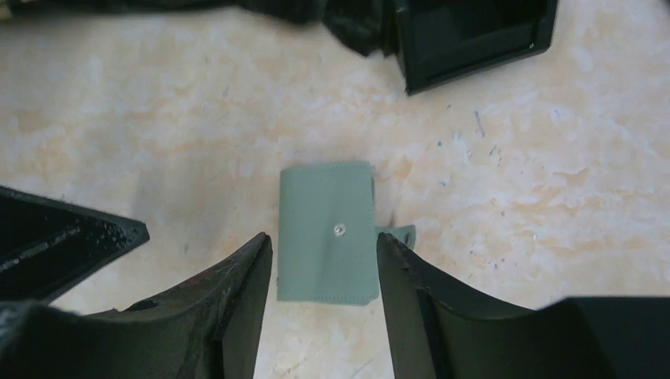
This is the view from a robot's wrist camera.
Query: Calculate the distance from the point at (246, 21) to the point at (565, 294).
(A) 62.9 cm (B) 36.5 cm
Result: (B) 36.5 cm
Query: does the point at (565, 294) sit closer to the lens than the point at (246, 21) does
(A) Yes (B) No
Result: (A) Yes
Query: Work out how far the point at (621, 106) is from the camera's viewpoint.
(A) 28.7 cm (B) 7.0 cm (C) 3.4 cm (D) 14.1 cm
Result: (A) 28.7 cm
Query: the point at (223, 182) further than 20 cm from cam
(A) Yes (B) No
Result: (A) Yes
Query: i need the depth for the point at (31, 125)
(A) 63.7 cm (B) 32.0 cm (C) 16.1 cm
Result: (B) 32.0 cm
